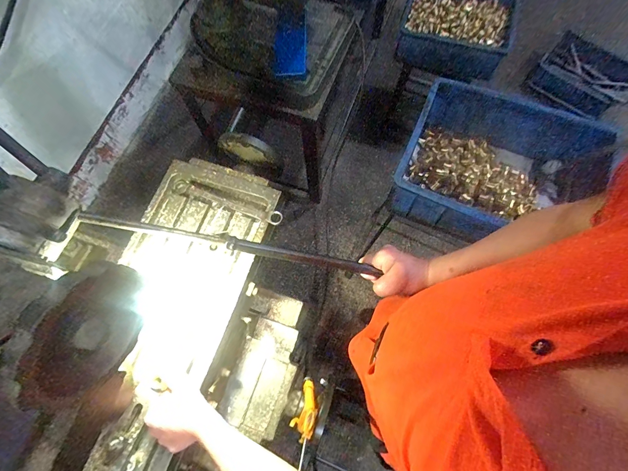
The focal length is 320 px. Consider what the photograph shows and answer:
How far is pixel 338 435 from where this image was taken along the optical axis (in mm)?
1225

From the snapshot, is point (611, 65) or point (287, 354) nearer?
point (287, 354)

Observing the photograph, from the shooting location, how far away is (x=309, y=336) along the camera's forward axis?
1.354 metres

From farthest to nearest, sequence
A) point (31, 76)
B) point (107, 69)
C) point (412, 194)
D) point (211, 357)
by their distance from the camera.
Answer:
point (107, 69) → point (31, 76) → point (412, 194) → point (211, 357)

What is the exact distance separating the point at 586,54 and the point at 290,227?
1537 mm

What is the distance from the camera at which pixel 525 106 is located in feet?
2.382

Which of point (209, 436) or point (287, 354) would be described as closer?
point (209, 436)

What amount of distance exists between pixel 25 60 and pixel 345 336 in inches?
62.13

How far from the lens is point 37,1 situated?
1086 millimetres

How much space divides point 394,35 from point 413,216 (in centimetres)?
98.8

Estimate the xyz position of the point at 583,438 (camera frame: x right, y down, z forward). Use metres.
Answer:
(0.142, 0.107, 0.170)

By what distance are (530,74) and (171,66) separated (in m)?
1.809

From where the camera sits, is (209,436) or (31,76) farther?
(31,76)

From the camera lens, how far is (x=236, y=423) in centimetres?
65.4

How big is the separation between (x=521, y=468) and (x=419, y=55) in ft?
5.057

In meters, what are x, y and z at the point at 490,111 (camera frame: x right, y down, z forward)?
(0.415, -0.292, 0.757)

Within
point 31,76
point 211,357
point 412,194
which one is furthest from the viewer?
point 31,76

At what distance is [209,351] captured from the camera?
54.9 centimetres

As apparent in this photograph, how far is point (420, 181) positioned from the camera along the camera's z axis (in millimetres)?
759

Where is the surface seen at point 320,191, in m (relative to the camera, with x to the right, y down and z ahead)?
(0.031, -0.207, 1.505)

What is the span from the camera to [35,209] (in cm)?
29.3

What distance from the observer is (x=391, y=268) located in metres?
0.474

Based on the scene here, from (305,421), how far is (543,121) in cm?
86.7
